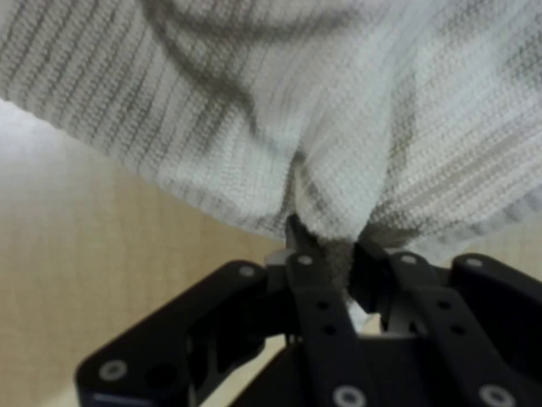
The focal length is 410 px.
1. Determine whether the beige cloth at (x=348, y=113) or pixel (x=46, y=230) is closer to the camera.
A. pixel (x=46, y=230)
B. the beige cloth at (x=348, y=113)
B
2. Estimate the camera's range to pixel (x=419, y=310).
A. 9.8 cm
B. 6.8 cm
A
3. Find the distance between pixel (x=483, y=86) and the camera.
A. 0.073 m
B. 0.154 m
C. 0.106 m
B
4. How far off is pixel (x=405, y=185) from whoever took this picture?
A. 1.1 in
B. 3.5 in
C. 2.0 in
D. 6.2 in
D
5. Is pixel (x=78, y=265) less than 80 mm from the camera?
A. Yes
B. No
B
